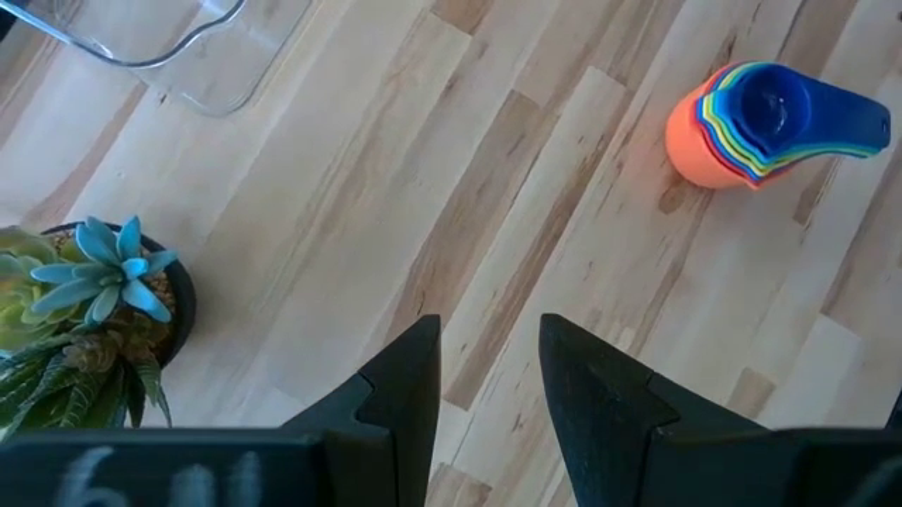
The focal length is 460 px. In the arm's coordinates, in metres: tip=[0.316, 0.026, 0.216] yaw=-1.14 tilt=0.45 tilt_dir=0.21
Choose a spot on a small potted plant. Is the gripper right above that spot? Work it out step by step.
Small potted plant: pixel (85, 310)
Spot straight below the gripper: (436, 311)
Offset right in the image ≈ -0.187 m
Offset up in the image ≈ 0.002 m
Image right, in the arm's axes = (cos(yaw), sin(yaw)) = (cos(-1.14), sin(-1.14)) = (0.418, -0.909)
Image up, in the arm's axes = (-sin(yaw), cos(yaw)) = (0.909, 0.418)
Move = offset right × image right + offset up × image up = -0.187 × (0.418, -0.909) + 0.002 × (0.909, 0.418) = (-0.076, 0.171) m
Target = tip + move = (0.316, 0.026) + (-0.076, 0.171) = (0.240, 0.197) m
Length of the move = √((-0.076)² + 0.171²) = 0.187 m
Lined up (within 0.02 m)? 0.187 ≥ 0.02, so no
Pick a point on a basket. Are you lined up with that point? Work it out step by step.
Basket: pixel (155, 41)
Spot straight below the gripper: (436, 311)
Offset right in the image ≈ -0.202 m
Offset up in the image ≈ 0.192 m
Image right, in the arm's axes = (cos(yaw), sin(yaw)) = (cos(-1.14), sin(-1.14)) = (0.418, -0.909)
Image up, in the arm's axes = (-sin(yaw), cos(yaw)) = (0.909, 0.418)
Move = offset right × image right + offset up × image up = -0.202 × (0.418, -0.909) + 0.192 × (0.909, 0.418) = (0.090, 0.264) m
Target = tip + move = (0.316, 0.026) + (0.090, 0.264) = (0.406, 0.290) m
Length of the move = √(0.090² + 0.264²) = 0.279 m
Lined up (within 0.02 m)? 0.279 ≥ 0.02, so no
